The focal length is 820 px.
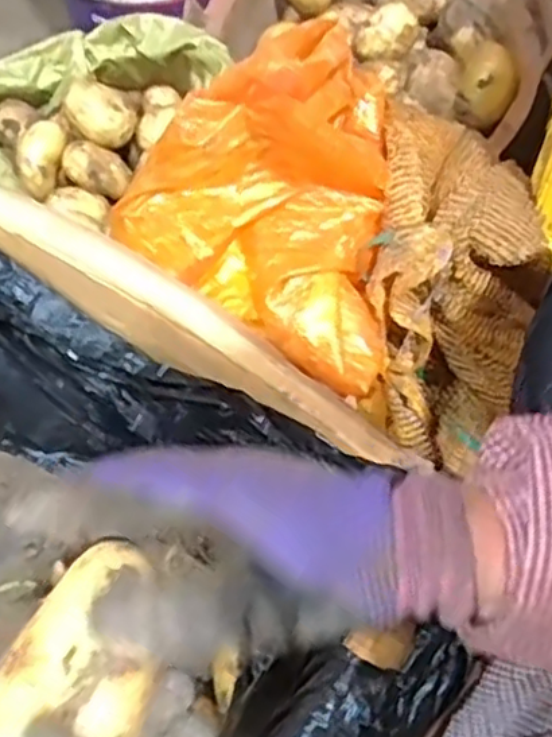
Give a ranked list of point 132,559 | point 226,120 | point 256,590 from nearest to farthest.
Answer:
point 256,590
point 132,559
point 226,120

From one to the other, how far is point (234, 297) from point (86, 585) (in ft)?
1.215

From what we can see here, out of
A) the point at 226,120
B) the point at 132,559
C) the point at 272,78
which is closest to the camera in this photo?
the point at 132,559

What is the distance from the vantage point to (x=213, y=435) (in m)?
0.531

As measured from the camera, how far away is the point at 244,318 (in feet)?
2.111

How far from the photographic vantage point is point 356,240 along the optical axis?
2.013 ft

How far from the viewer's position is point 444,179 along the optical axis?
65.7 cm

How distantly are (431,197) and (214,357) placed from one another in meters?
0.257

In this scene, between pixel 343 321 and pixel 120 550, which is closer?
pixel 120 550

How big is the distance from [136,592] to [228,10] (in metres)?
0.784

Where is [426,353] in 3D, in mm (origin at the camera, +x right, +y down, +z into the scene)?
(121, -11, 654)

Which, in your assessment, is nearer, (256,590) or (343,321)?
(256,590)

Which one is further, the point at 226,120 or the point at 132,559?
the point at 226,120

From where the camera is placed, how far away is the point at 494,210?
22.98 inches

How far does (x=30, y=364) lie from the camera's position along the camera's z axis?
0.635 m

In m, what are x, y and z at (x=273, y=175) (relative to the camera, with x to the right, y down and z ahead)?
(-0.001, -0.150, 0.659)

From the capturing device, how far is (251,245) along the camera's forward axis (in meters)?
0.636

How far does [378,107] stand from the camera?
679 millimetres

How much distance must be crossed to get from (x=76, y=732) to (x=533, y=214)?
47.0 cm

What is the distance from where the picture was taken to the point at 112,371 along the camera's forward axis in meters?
0.561

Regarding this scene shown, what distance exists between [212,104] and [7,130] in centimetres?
32.7

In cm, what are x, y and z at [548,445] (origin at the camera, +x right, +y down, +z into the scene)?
(10.2, 2.9, 29.9)

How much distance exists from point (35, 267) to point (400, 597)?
373 millimetres
